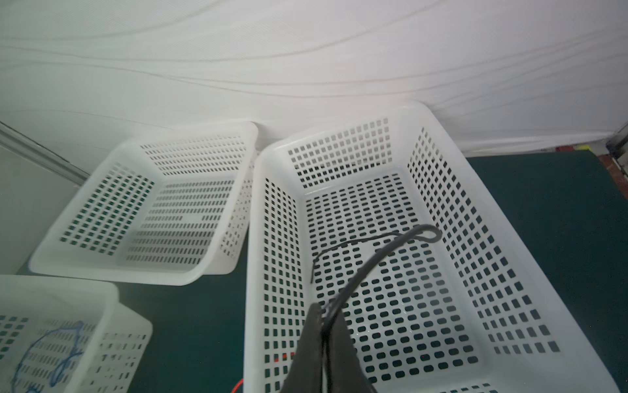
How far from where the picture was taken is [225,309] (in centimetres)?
33.5

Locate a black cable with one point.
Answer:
(374, 259)

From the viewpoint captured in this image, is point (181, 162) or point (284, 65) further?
point (181, 162)

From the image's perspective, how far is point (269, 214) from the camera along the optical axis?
0.994 ft

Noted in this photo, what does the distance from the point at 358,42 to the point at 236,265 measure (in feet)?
1.172

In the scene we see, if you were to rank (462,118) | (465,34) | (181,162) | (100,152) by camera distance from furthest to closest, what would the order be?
(100,152)
(181,162)
(462,118)
(465,34)

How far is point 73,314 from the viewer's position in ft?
1.265

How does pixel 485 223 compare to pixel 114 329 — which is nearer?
pixel 485 223

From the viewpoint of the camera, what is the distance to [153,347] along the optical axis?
33.2 cm

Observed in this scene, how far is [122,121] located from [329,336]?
0.574m

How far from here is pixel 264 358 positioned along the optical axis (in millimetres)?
217

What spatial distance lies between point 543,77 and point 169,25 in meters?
0.479

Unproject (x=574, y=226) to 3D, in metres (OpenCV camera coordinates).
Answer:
(0.318, 0.045, 0.280)

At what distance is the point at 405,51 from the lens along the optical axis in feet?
0.897

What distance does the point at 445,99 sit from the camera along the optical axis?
0.320 metres

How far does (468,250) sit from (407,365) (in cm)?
13.9

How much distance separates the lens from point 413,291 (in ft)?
0.922

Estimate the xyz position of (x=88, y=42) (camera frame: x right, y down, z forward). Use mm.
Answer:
(-336, -194, 311)
